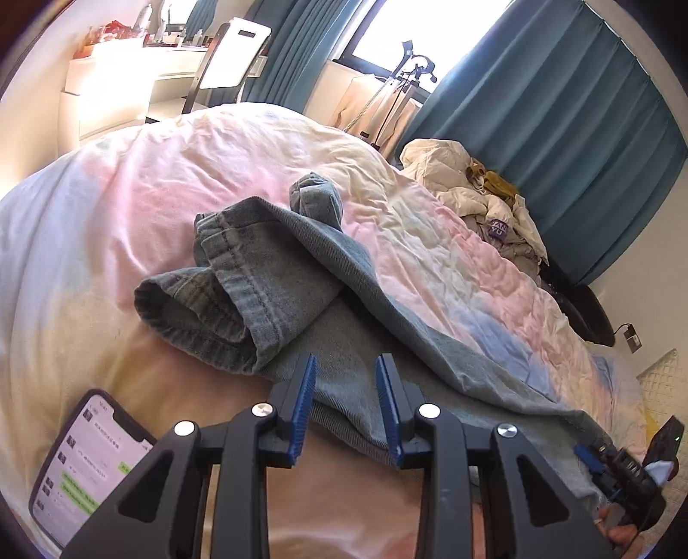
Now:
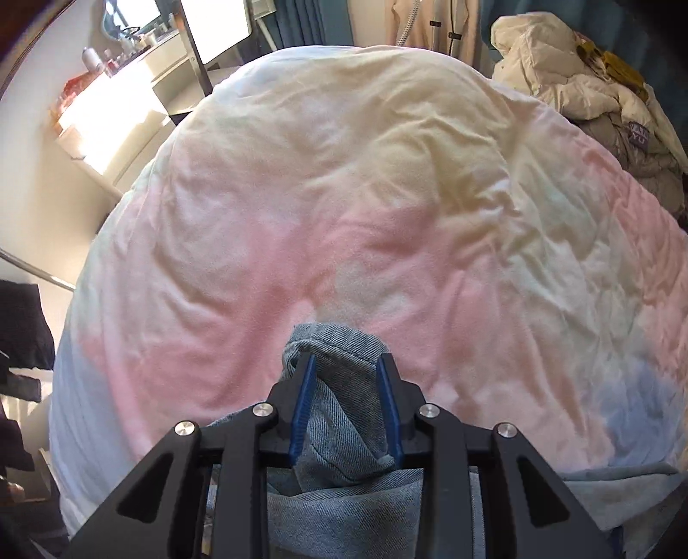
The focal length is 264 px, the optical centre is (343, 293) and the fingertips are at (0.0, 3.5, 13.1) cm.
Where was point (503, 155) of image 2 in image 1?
[385, 193]
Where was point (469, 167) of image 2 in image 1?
[367, 188]
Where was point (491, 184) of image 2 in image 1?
[377, 199]
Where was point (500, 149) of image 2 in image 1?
[384, 191]
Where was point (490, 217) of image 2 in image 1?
[374, 210]
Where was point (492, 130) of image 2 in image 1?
[382, 182]
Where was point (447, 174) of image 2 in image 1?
[356, 186]
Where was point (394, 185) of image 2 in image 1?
[331, 180]
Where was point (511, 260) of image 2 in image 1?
[384, 229]
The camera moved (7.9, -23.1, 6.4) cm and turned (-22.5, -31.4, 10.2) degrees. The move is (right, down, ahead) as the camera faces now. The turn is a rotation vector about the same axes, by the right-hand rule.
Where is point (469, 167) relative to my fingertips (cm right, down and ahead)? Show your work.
Same point in image 1: (367, 188)
Lens distortion: large, but it mostly cancels out here
Without the rotation = (367, 188) rotated by (22.5, 31.4, -10.2) degrees = (535, -44)
Shift in y = -44 - 167 = -211 px
Pixels from centre = -44 - 293 = -337 px
Depth = (focal length × move down - pixels from centre × move ahead) / shift = (264 × (-23.1) - (-337) × 6.4) / (-211) = (-6098.4 - (-2156.8)) / (-211) = -3941.6 / (-211) = 18.7 cm
Right of the camera ≈ 10.7 cm
Down from the camera ≈ -10.8 cm
From the fingertips = (right, down, depth) - fingertips = (10.7, -10.8, 18.7) - (0.0, 3.5, 13.1) = (10.7, -14.3, 5.6) cm
Would the fingertips close on that exact spot? no
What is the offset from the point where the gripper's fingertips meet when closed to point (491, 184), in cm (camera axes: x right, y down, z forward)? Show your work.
Same point in image 1: (377, 199)
Lens distortion: large, but it mostly cancels out here
Without the rotation = (377, 199) rotated by (22.5, 31.4, -10.2) degrees = (556, -33)
Shift in y = -33 - 184 = -217 px
Pixels from centre = -33 - 293 = -326 px
Depth = (focal length × move down - pixels from centre × move ahead) / shift = (264 × (-23.1) - (-326) × 6.4) / (-217) = (-6098.4 - (-2086.4)) / (-217) = -4012 / (-217) = 18.5 cm
Right of the camera ≈ 12.6 cm
Down from the camera ≈ -9.3 cm
From the fingertips = (right, down, depth) - fingertips = (12.6, -9.3, 18.5) - (0.0, 3.5, 13.1) = (12.6, -12.8, 5.4) cm
Would the fingertips close on that exact spot? no
